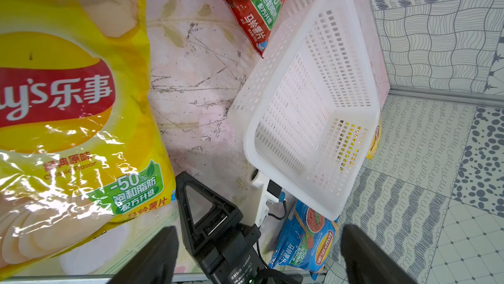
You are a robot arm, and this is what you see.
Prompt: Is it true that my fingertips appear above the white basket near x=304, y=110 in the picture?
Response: No

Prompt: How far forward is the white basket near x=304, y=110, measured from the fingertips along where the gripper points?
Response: 34.9cm

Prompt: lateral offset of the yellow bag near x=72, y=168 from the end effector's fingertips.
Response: Left by 14.2cm

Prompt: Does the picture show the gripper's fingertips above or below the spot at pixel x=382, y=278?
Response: Above

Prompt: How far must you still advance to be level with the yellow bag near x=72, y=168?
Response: 6.1cm

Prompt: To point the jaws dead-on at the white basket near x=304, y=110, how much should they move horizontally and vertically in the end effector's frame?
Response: Right by 9.9cm, then down by 9.3cm

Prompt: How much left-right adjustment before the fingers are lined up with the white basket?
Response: Right by 9.9cm

